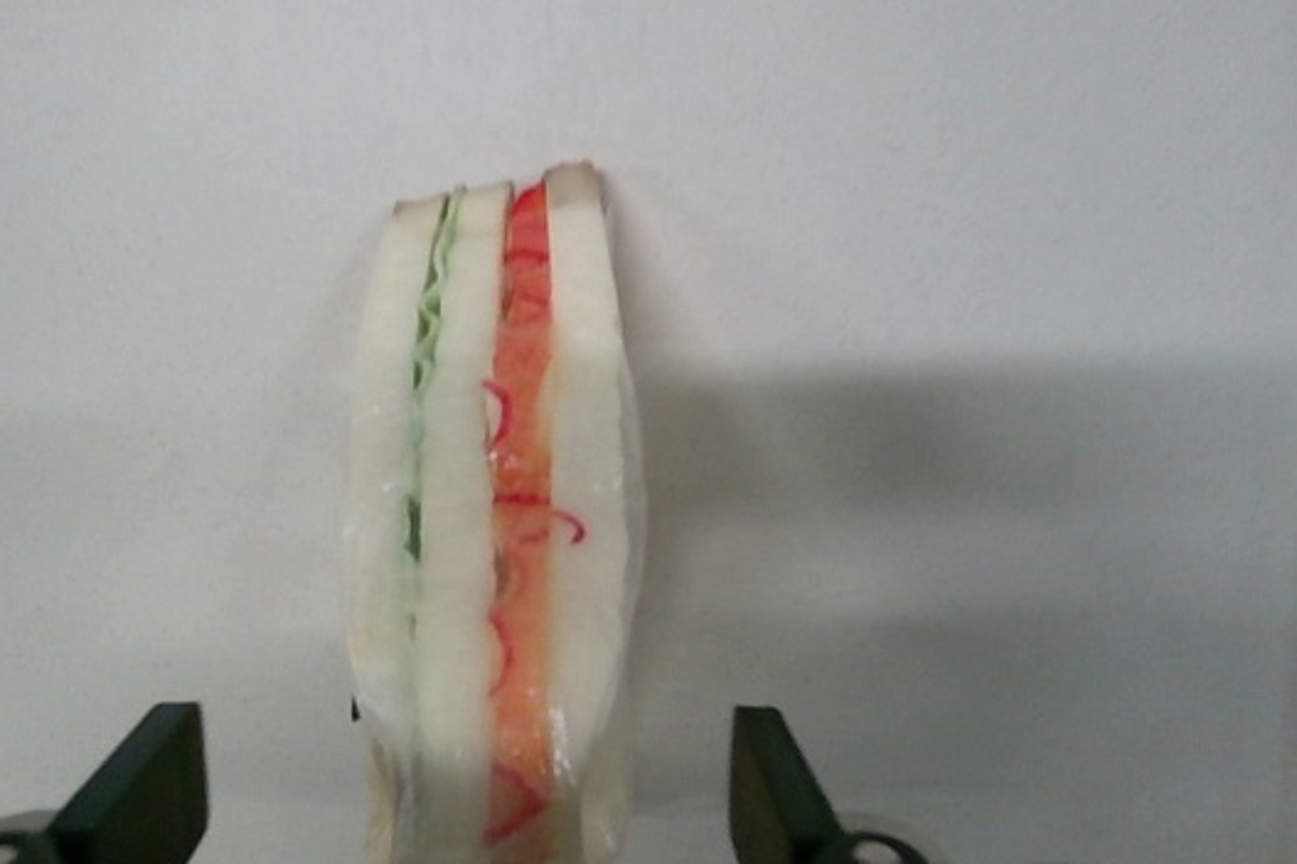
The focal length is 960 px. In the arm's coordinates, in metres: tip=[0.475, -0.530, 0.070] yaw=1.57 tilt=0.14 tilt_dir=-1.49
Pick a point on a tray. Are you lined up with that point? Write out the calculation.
Tray: pixel (946, 104)
Going straight down, the gripper lands at: (474, 724)
Gap right in the image ≈ 0.089 m
Gap up in the image ≈ 0.108 m
Image right, in the arm's axes = (cos(yaw), sin(yaw)) = (cos(1.57), sin(1.57)) = (0.001, 1.000)
Image up, in the arm's axes = (-sin(yaw), cos(yaw)) = (-1.000, 0.001)
Move = gap right × image right + gap up × image up = 0.089 × (0.001, 1.000) + 0.108 × (-1.000, 0.001) = (-0.108, 0.089) m
Target = tip + move = (0.475, -0.530) + (-0.108, 0.089) = (0.367, -0.441) m
Distance to move = √((-0.108)² + 0.089²) = 0.140 m
Lined up (within 0.02 m)? 0.140 ≥ 0.02, so no
